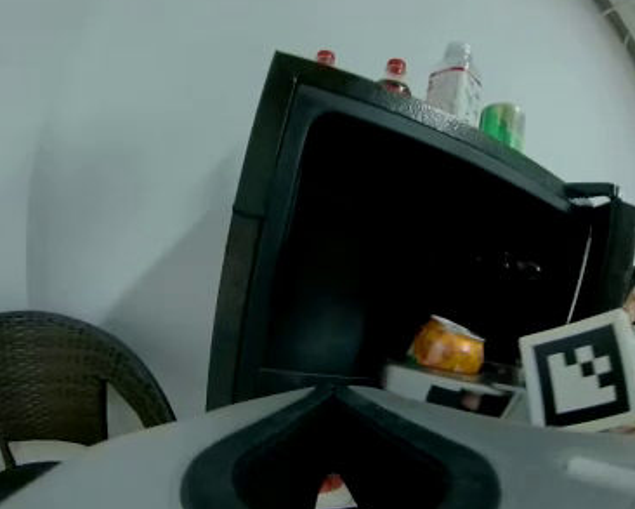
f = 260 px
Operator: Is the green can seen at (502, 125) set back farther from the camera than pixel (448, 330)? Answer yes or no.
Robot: Yes.
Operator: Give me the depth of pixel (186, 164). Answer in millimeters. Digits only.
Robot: 501
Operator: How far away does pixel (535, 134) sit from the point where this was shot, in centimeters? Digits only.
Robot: 68.6
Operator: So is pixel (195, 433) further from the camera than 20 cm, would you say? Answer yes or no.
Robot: No.
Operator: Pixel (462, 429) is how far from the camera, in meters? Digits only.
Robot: 0.066
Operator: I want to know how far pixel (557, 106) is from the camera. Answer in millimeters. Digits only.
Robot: 698
